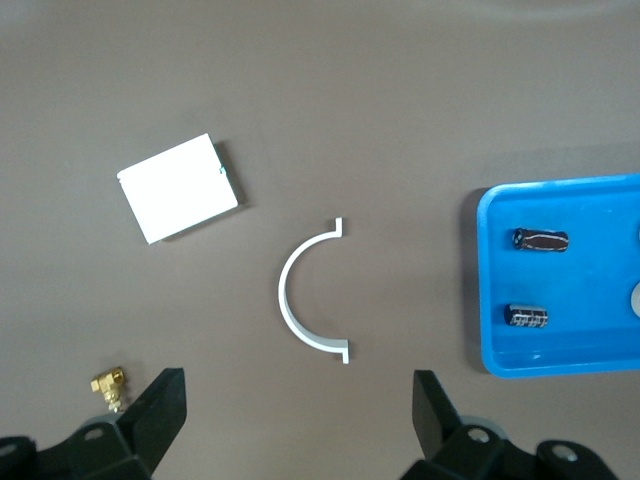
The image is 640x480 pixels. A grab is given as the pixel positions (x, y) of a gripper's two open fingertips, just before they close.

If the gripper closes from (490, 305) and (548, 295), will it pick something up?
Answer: No

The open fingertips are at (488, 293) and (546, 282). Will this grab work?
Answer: No

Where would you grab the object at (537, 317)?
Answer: [[519, 329], [524, 296]]

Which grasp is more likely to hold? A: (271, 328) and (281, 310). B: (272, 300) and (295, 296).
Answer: B

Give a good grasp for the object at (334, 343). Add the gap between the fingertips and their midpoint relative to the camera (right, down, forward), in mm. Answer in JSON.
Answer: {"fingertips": [[273, 294], [294, 293]], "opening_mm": 29, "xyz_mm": [-54, 69, 541]}

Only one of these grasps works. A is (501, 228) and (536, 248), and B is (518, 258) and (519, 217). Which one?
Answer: B

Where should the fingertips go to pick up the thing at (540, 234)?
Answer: [[534, 256], [537, 222]]

